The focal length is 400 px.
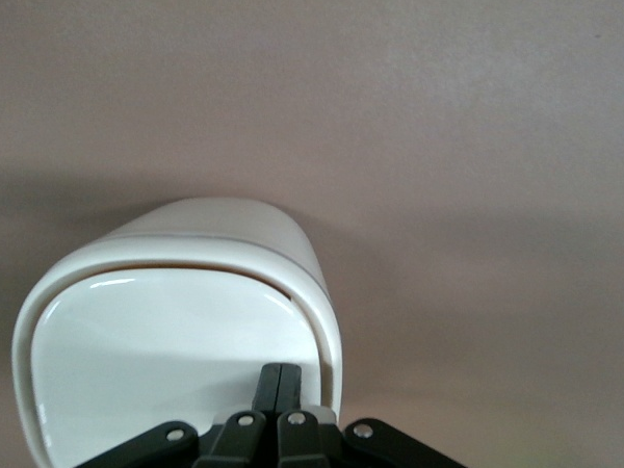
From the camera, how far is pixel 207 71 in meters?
0.246

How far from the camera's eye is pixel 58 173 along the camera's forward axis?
257mm

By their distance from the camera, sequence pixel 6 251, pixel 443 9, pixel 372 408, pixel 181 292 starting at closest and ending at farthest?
pixel 181 292 < pixel 443 9 < pixel 6 251 < pixel 372 408

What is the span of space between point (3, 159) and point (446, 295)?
12.36 inches

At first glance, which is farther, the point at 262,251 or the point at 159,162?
the point at 159,162

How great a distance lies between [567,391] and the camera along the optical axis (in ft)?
1.075

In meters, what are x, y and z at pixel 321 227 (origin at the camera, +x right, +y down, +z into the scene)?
(0.007, -0.005, 0.277)

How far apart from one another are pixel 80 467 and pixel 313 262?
7.00 inches

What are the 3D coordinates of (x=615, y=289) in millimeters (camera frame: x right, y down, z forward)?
(232, 43, 304)

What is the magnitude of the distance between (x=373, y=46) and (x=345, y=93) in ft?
0.106

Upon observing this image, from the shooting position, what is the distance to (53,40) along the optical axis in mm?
236

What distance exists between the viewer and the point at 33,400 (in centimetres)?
15.4

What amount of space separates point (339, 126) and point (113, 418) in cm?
20.1

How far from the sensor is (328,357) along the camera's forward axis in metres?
0.153

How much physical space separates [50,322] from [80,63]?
0.568 feet

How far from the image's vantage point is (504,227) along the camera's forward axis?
11.24 inches

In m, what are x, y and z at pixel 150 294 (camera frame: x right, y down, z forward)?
(-0.057, 0.021, 0.140)

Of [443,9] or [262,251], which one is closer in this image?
[262,251]

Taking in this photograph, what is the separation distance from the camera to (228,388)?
153 mm

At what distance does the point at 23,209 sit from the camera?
26.1 cm

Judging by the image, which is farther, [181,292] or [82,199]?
[82,199]

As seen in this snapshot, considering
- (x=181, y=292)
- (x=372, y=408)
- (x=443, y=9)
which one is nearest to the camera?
(x=181, y=292)

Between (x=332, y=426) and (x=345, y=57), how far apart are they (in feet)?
0.705
